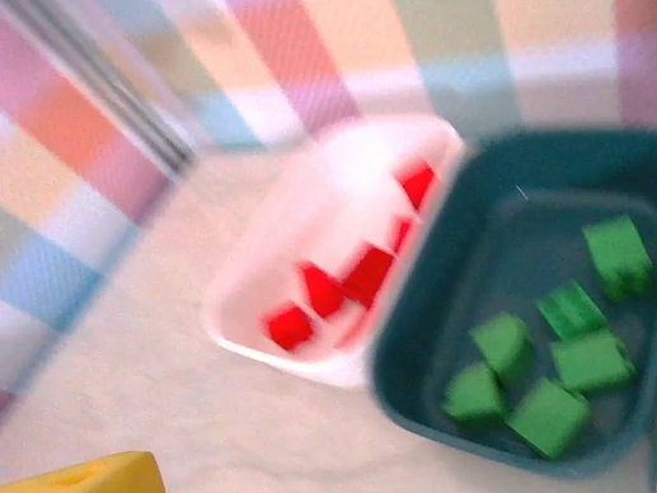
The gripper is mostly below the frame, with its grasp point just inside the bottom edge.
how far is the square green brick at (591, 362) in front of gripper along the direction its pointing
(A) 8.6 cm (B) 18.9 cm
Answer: (B) 18.9 cm
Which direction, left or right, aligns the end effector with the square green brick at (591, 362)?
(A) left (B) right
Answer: (B) right
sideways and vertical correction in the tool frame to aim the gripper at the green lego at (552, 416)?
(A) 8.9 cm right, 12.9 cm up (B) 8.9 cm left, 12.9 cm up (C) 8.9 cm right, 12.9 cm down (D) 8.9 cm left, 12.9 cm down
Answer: (C) 8.9 cm right, 12.9 cm down
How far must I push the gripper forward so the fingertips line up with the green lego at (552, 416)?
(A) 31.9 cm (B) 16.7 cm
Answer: (B) 16.7 cm
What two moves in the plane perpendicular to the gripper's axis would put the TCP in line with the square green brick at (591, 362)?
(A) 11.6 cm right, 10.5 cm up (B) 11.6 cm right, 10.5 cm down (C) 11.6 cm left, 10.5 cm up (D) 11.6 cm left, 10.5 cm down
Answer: (B) 11.6 cm right, 10.5 cm down
